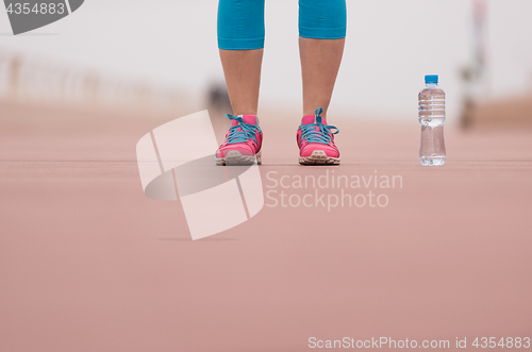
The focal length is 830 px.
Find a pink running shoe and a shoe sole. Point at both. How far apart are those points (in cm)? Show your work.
Pink running shoe: pixel (317, 140), depth ~ 180.7 cm
Shoe sole: pixel (238, 158), depth ~ 175.9 cm
Difference across the image ~ 17.6 cm
Depth difference = 180.7 - 175.9 = 4.8 cm
Straight-line distance = sqrt(difference across the image**2 + depth difference**2) = sqrt(17.6**2 + 4.8**2) = 18.2 cm
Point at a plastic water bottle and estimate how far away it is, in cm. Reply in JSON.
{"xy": [432, 122], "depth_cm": 216.5}
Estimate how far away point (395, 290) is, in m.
1.066
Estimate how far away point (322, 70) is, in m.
1.857
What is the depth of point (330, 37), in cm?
184.5
